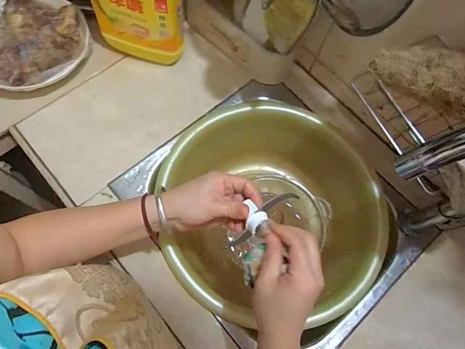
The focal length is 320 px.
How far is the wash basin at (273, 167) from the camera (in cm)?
56.7
